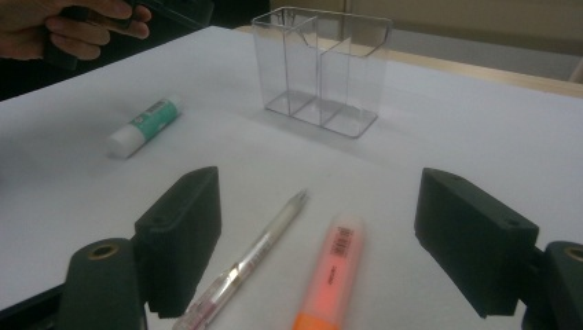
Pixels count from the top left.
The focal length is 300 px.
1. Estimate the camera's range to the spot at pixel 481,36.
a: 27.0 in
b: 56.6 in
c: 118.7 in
b
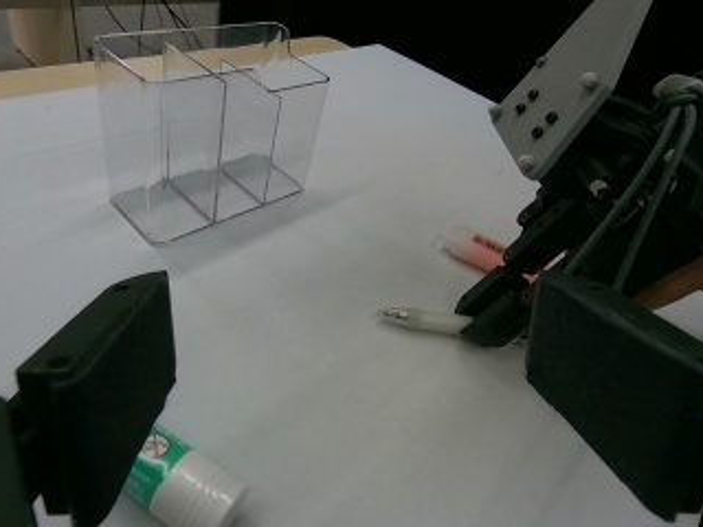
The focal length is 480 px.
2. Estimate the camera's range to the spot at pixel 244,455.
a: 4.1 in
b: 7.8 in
b
